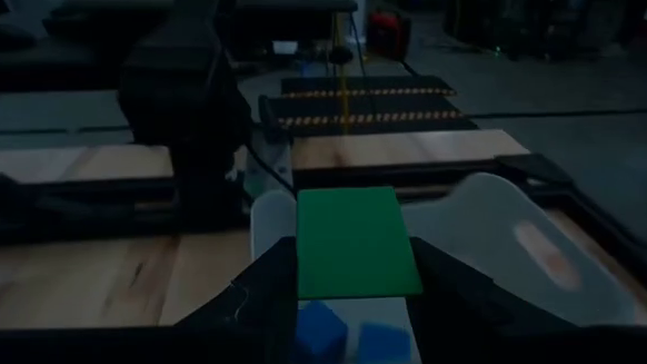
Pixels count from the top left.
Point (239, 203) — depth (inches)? approx. 14 inches
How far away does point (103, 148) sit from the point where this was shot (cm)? approx. 47 centimetres
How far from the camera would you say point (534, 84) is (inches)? approx. 126 inches
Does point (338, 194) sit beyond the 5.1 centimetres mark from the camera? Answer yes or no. yes
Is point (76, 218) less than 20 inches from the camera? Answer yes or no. yes
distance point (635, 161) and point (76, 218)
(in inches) approx. 107 inches
